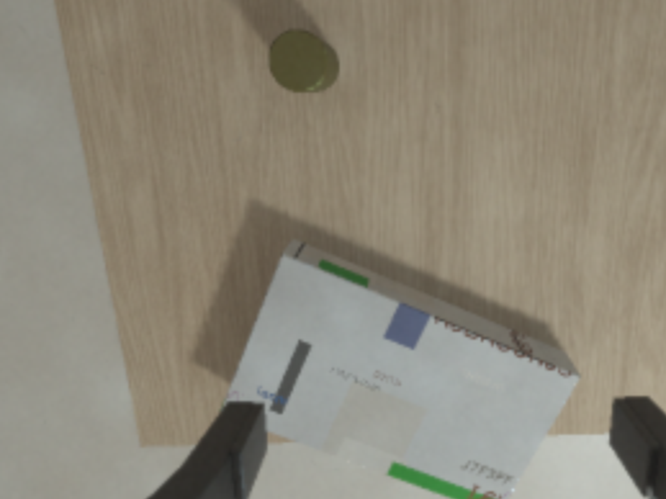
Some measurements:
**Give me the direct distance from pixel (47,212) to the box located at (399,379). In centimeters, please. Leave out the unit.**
22.8

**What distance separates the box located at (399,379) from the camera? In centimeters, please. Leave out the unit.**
31.9

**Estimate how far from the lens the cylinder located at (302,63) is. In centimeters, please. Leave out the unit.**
26.2

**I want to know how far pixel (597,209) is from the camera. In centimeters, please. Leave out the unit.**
31.0

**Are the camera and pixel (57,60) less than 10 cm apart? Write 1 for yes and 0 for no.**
0

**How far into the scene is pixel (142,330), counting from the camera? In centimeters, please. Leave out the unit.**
36.7

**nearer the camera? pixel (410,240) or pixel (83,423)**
pixel (410,240)

